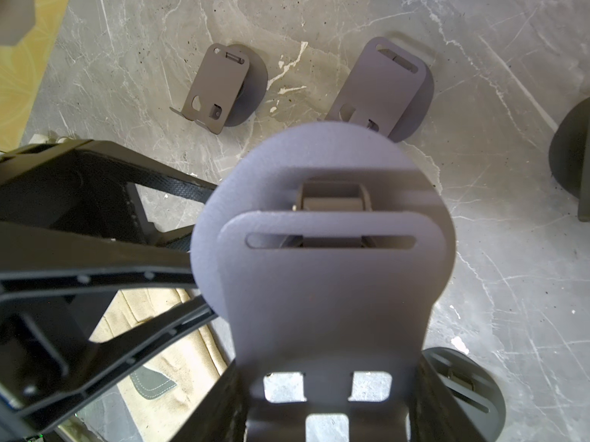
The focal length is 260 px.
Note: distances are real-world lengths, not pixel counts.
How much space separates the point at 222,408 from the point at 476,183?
231 mm

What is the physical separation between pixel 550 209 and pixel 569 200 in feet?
0.048

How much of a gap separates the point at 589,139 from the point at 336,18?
0.775ft

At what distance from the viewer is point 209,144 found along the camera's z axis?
0.993 feet

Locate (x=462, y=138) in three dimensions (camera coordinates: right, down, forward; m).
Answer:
(0.146, -0.067, 0.209)

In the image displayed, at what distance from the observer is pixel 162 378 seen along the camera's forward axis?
0.981 feet

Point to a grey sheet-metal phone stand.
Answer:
(326, 301)

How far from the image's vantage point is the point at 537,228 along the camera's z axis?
0.186 metres

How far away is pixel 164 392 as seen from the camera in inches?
11.71

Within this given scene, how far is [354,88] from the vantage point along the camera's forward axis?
224mm

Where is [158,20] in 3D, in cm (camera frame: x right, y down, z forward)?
(-16.7, -23.2, 34.1)

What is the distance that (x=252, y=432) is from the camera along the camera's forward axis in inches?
3.20

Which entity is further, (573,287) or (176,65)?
(176,65)

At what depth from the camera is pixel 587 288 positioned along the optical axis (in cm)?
17.2

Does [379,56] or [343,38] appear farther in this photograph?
[343,38]

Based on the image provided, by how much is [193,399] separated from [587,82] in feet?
1.465

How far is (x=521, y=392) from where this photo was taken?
183mm
